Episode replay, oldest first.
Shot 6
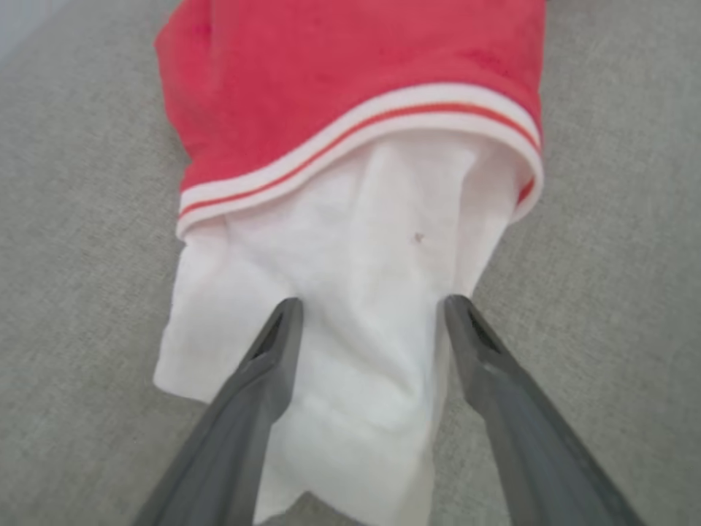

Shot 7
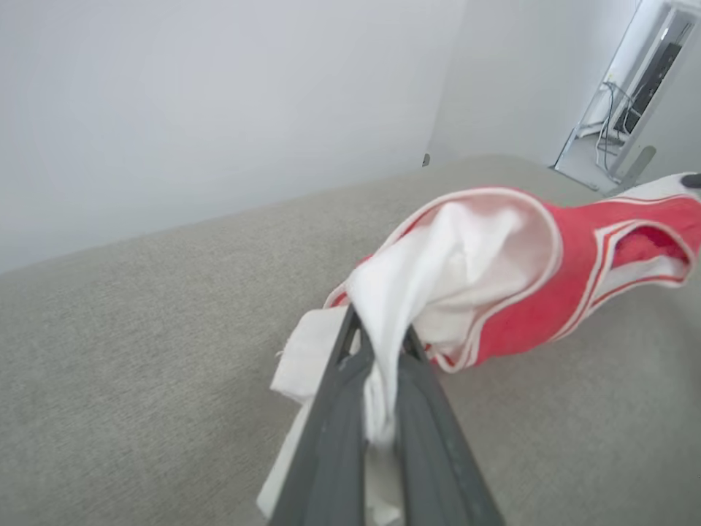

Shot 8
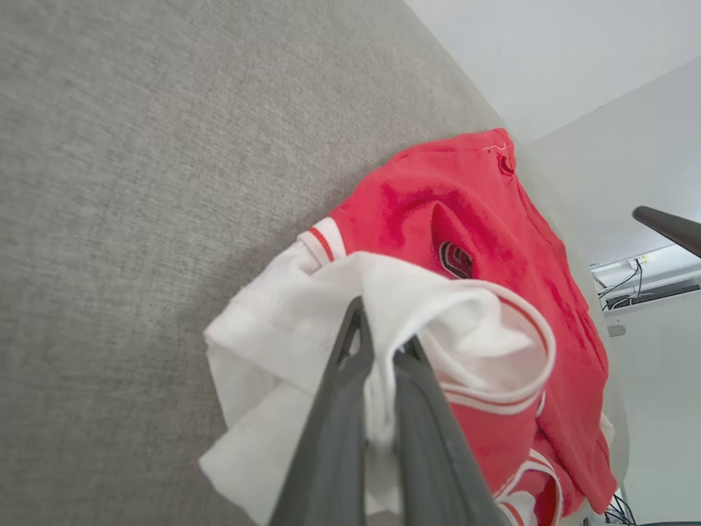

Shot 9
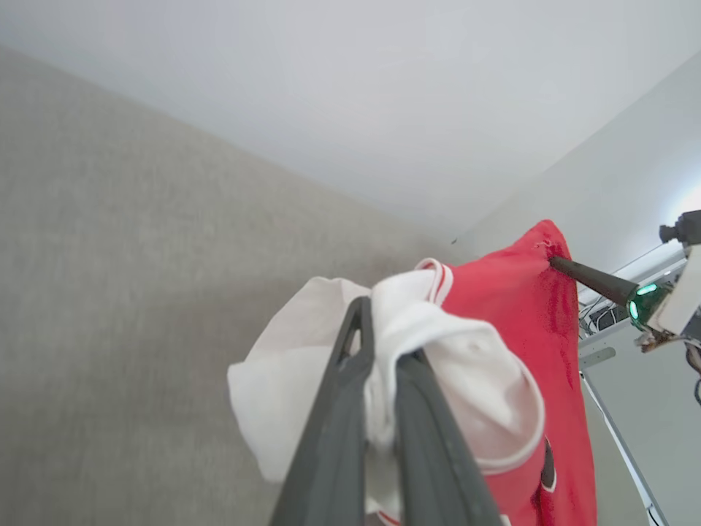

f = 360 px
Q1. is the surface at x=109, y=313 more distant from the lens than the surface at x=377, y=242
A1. No.

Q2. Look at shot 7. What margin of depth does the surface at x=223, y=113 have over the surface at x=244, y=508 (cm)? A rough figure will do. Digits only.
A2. 25

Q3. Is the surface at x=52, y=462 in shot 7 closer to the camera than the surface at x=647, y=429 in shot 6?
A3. No.

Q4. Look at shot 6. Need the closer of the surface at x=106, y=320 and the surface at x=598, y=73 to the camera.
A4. surface at x=106, y=320

